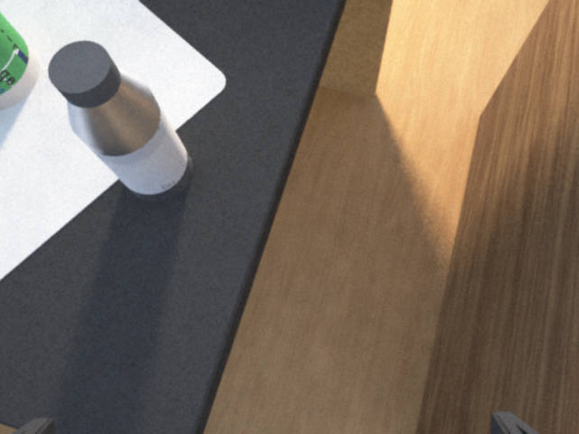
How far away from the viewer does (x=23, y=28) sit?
1.310ft

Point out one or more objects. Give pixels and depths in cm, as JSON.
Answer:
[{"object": "bottle", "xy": [120, 121], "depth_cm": 25.5}]

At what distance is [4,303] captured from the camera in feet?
1.072

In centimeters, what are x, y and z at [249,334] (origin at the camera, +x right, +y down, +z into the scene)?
(-8.5, 25.1, 102.7)

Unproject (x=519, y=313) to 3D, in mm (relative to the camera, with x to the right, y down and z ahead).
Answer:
(273, 114, 560)

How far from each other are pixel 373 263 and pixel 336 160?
10.40 inches

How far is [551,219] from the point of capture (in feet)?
1.770

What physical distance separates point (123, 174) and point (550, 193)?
49.1 cm

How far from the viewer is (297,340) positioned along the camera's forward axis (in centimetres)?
101.7

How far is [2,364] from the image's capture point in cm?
31.4

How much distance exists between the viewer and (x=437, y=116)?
1169 mm

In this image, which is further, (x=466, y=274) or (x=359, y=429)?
(x=359, y=429)

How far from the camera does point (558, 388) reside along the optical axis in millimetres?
421

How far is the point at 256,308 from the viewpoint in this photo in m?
1.044

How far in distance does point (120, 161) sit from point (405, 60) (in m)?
1.091

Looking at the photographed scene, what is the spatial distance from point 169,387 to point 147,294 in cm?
6.1
